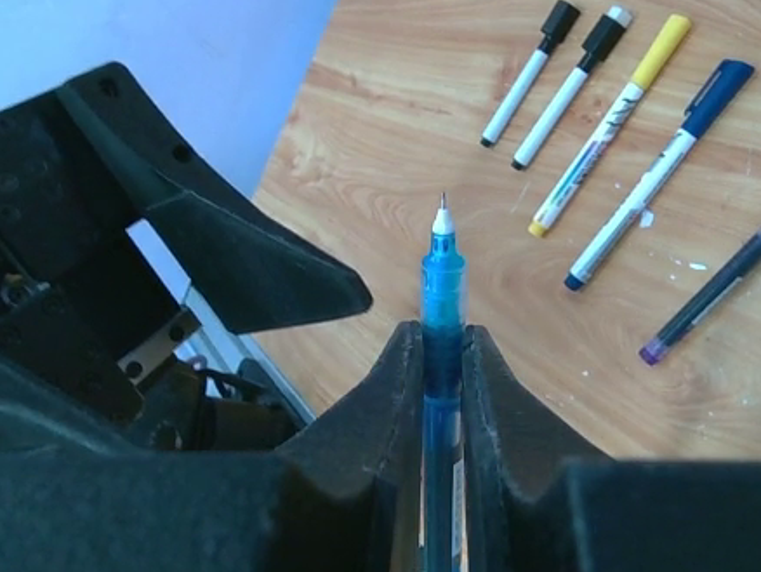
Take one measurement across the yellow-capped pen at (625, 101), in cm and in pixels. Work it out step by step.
Physical size: about 14.1 cm
Edges: (535, 235), (683, 17)
Size in the image = sqrt((683 - 535)^2 + (235 - 17)^2) = 263 px
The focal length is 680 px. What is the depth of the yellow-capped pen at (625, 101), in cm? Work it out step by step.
Depth = focal length * physical size / size in the image = 680 * 14.1 / 263 = 36.5 cm
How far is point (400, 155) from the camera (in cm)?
53.5
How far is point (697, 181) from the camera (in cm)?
33.1
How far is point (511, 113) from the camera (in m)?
0.446
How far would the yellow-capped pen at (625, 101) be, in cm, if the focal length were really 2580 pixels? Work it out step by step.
Depth = focal length * physical size / size in the image = 2580 * 14.1 / 263 = 138.3 cm
